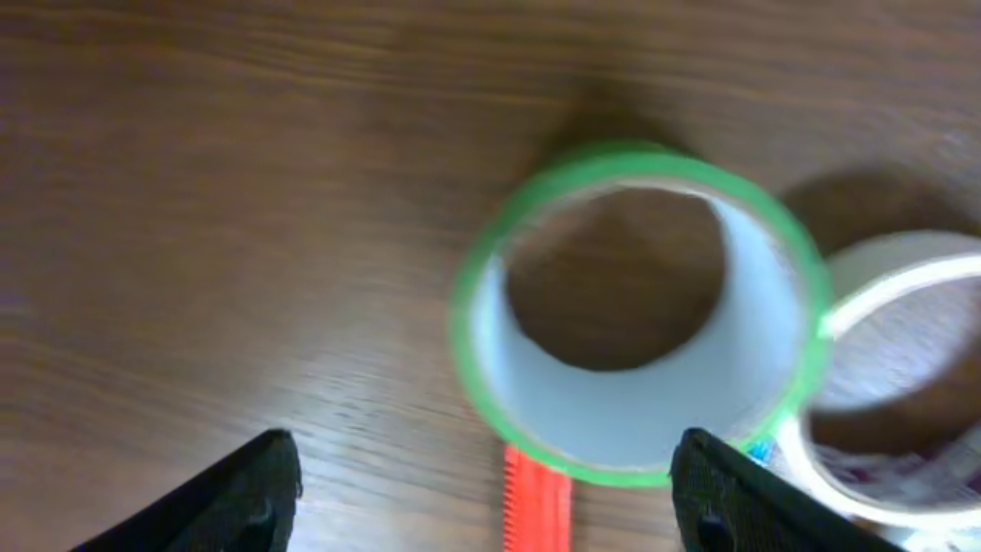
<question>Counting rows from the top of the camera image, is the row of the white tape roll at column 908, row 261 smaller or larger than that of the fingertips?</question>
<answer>smaller</answer>
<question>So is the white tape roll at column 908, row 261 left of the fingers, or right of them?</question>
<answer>right</answer>
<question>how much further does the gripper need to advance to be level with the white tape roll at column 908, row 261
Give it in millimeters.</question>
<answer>53 millimeters</answer>
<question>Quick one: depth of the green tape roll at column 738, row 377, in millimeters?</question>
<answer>138 millimeters</answer>
